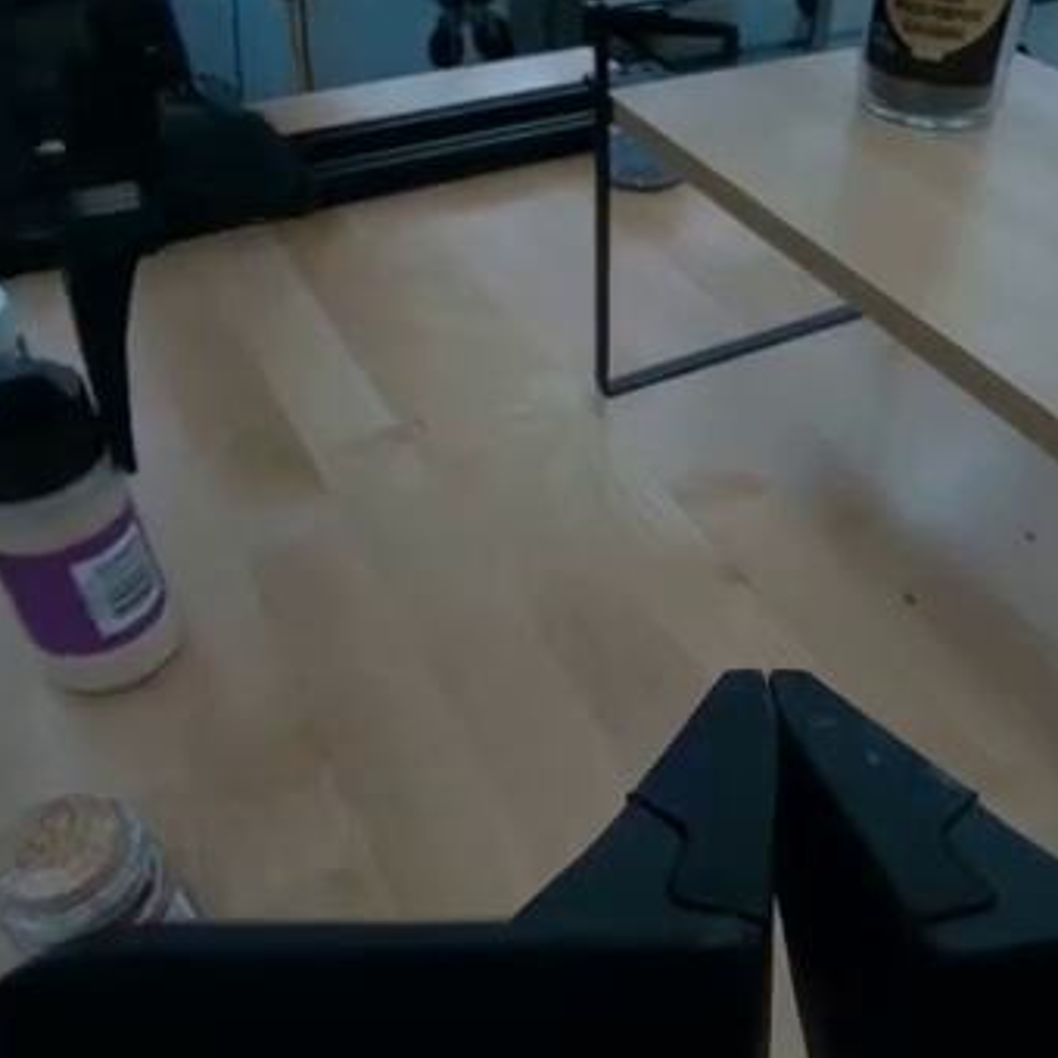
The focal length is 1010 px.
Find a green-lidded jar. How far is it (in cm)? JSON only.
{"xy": [956, 60], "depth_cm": 36.8}
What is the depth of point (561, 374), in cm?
51.4
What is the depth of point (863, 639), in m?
0.396
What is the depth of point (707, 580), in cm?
41.5
